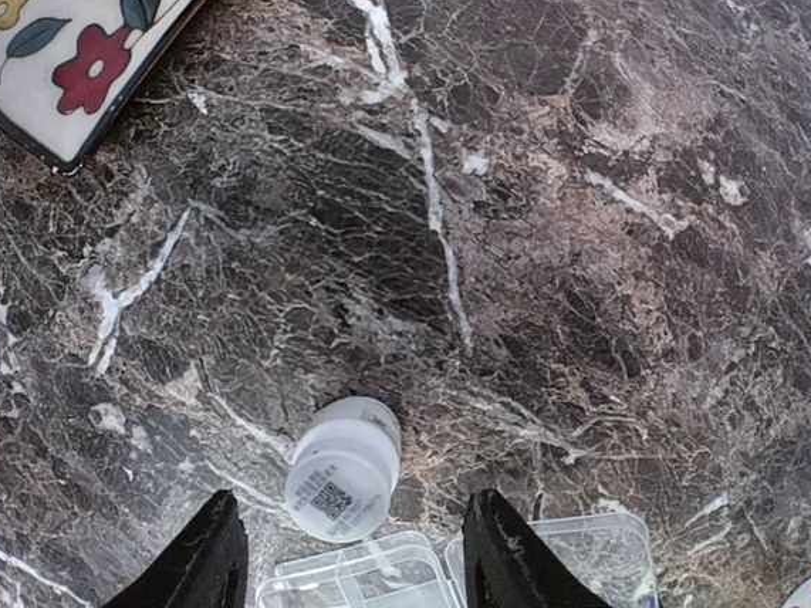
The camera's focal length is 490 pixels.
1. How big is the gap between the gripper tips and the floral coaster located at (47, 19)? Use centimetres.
~22 centimetres
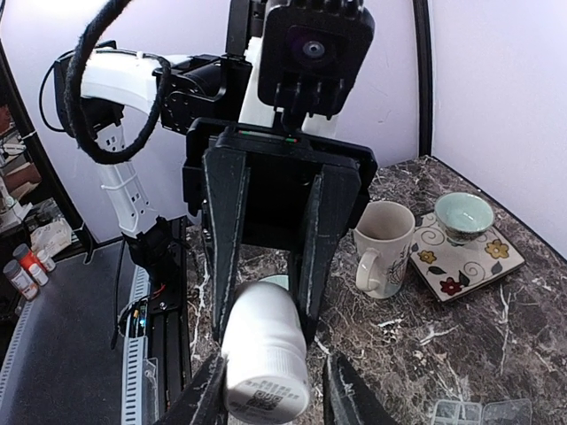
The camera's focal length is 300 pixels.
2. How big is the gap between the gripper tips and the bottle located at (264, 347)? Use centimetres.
~2 centimetres
